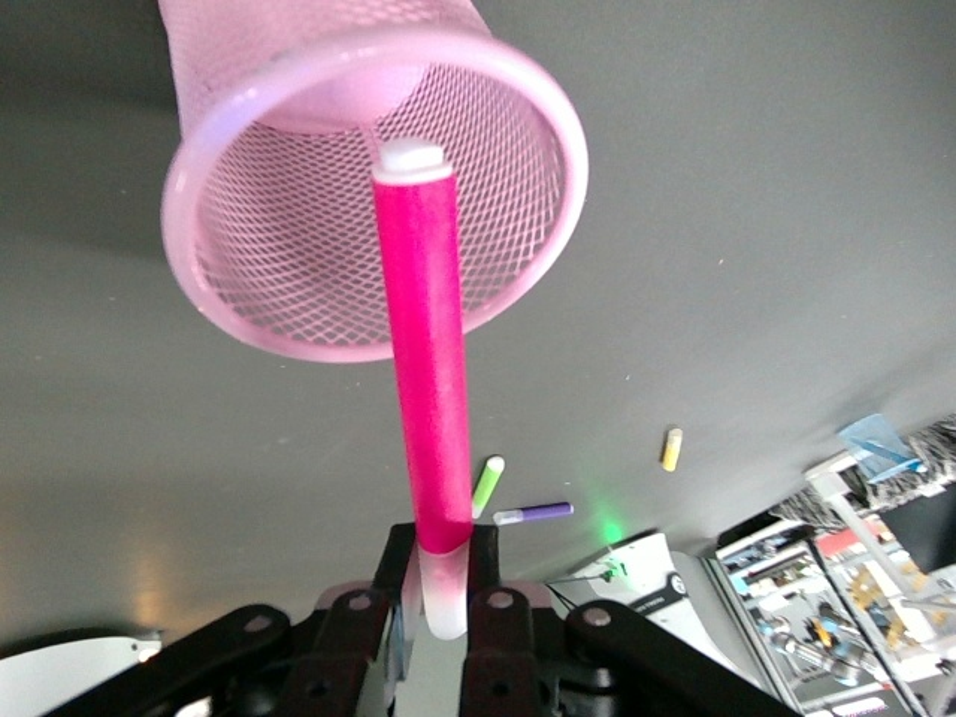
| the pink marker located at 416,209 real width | 14 mm |
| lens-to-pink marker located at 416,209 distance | 97 mm |
